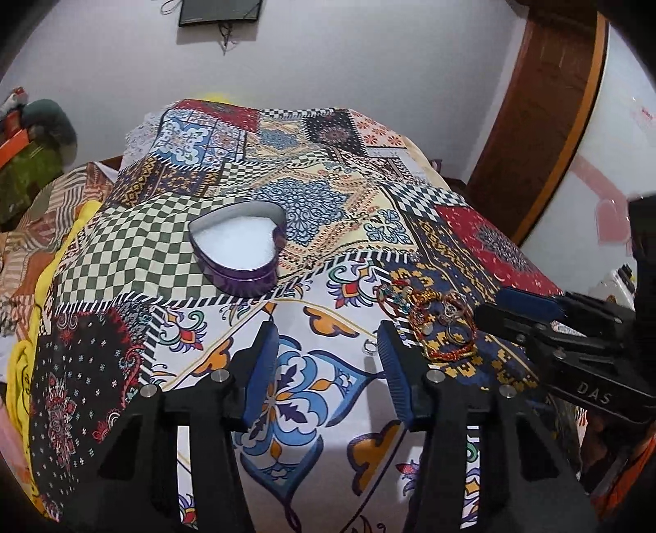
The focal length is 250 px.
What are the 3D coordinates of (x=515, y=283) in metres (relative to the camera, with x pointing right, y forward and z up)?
(0.218, 0.236, -0.022)

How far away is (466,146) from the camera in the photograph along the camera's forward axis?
1.75 metres

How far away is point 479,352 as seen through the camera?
0.15m

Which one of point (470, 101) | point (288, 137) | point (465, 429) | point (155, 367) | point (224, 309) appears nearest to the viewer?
point (465, 429)

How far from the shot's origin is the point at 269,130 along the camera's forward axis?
0.60m

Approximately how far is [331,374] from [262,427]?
2.00 inches

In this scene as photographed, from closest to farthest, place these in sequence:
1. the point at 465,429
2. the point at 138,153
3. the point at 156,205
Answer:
the point at 465,429
the point at 156,205
the point at 138,153

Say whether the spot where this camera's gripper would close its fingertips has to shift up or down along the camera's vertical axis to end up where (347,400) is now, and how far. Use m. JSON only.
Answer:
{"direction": "down", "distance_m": 0.037}

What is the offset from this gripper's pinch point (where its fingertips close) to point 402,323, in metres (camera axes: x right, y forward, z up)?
(0.052, 0.038, -0.007)

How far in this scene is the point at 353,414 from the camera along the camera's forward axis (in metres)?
0.11

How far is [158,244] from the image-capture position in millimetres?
224

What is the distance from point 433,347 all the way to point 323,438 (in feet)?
0.31

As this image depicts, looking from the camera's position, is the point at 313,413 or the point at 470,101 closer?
the point at 313,413

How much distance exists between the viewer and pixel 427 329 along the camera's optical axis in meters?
0.16

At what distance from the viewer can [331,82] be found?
1147mm

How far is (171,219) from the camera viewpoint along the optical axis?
0.25m

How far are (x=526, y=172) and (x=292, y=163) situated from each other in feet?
5.99

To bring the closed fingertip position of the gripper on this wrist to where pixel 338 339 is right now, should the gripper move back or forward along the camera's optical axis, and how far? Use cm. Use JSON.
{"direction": "forward", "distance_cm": 2.4}

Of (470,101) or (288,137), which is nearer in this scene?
(288,137)

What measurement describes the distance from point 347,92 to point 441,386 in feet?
5.09

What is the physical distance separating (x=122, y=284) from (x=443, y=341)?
0.28 meters

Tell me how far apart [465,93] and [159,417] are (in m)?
2.14

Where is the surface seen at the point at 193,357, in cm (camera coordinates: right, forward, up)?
(-9.9, 15.6, -6.8)

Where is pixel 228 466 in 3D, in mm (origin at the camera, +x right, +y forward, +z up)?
(-23, 41, -47)

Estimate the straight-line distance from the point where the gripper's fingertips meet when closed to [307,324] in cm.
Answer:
3.5

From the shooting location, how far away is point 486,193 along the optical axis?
1.72m

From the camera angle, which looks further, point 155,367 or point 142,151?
point 142,151
